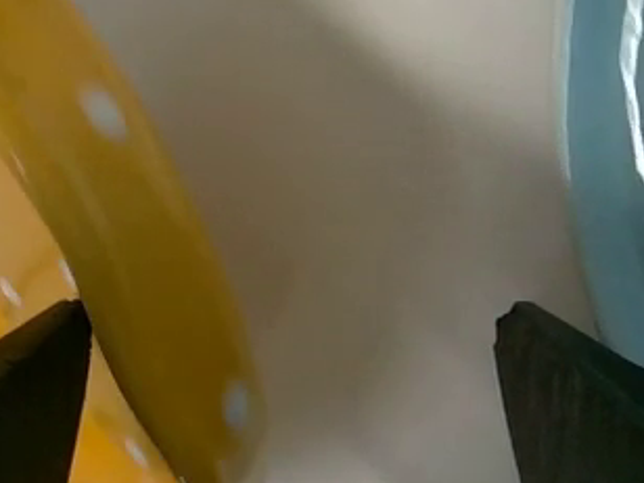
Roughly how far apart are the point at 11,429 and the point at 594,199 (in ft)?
0.322

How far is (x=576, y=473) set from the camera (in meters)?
0.111

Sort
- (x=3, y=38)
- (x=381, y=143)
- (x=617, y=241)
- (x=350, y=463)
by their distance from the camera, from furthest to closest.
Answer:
1. (x=350, y=463)
2. (x=381, y=143)
3. (x=617, y=241)
4. (x=3, y=38)

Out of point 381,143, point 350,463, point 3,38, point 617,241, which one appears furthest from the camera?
point 350,463

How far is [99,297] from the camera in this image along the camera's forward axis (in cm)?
11.7

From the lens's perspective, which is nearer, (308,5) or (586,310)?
(586,310)

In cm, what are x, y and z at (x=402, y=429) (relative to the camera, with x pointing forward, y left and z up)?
(18.7, -1.8, -4.2)

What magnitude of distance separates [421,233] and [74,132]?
0.082 m

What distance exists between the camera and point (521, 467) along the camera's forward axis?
13.8 centimetres

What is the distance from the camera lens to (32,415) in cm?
11.7

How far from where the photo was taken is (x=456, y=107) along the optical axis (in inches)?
6.41

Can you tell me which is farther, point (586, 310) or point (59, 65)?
point (586, 310)

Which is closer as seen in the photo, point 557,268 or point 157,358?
point 157,358

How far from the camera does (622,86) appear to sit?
134mm

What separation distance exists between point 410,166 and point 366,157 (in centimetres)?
1.2

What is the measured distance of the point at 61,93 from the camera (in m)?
0.116

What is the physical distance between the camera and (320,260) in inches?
7.69

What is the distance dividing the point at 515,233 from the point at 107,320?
81 mm

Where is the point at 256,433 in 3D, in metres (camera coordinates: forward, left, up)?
(0.144, 0.011, -0.033)

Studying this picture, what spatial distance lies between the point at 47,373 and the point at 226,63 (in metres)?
0.105

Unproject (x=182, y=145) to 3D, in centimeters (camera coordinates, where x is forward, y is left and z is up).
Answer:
(22.3, 3.8, 2.6)

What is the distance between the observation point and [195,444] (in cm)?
12.9

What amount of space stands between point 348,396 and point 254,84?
0.078 m
